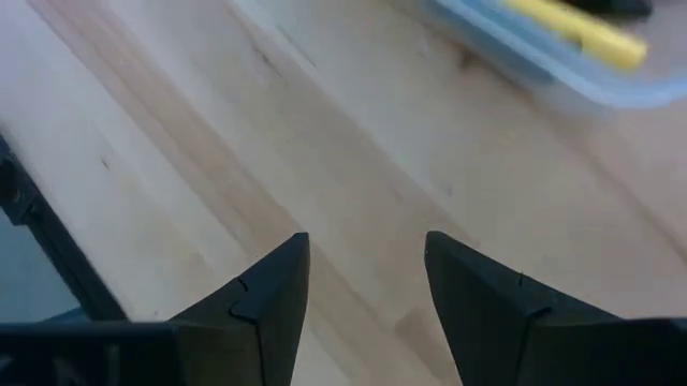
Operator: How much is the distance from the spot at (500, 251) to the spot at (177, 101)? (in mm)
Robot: approx. 141 millimetres
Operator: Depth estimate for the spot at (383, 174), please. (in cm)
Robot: approx. 12.4 centimetres
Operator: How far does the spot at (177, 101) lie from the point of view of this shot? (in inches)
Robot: approx. 5.9 inches
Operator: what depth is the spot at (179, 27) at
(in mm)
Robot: approx. 148 millimetres
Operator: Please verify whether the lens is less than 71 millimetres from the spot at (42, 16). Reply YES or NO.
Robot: NO
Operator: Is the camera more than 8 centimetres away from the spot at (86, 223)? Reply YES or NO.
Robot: YES
